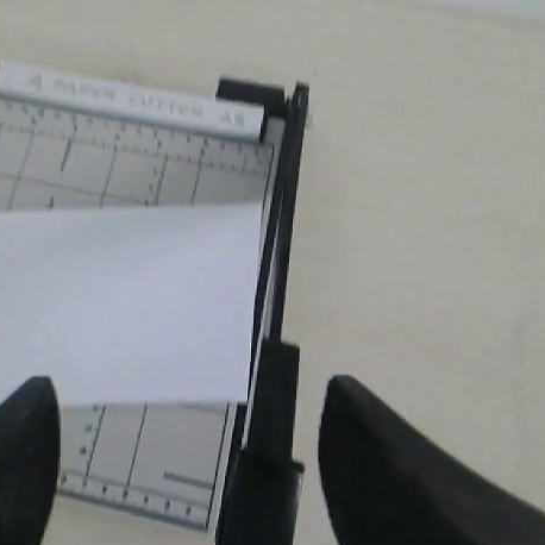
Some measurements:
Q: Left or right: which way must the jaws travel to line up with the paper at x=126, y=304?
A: Left
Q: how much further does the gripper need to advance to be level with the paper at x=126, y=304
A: 17.8 cm
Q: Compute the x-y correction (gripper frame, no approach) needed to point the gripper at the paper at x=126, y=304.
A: 3.3 cm to the left / 5.6 cm down
